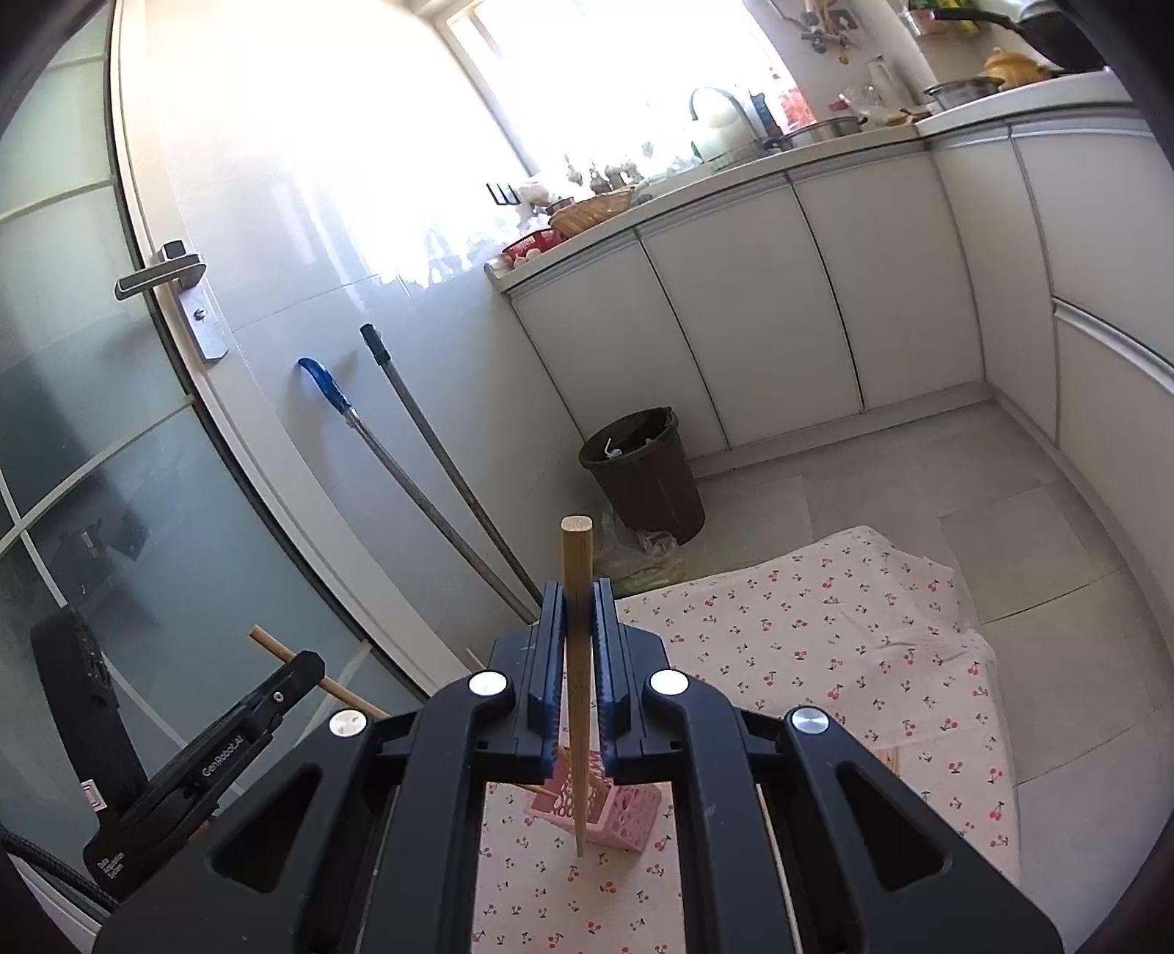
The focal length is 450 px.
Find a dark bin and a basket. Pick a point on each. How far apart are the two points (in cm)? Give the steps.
Dark bin: pixel (650, 488), depth ≈ 104.6 cm
Basket: pixel (572, 220), depth ≈ 110.2 cm
Offset across the image ≈ 76.2 cm
Depth offset = 110.2 - 104.6 = 5.6 cm
Straight-line distance = √(offset across the image² + depth offset²) = √(76.2² + 5.6²) = 76.4 cm
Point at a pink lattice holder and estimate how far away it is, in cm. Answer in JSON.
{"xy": [621, 813], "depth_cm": 29.9}
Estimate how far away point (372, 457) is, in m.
0.695
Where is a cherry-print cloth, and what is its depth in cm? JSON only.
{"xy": [853, 627], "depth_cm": 40.3}
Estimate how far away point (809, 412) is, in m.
1.096
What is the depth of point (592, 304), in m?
1.120
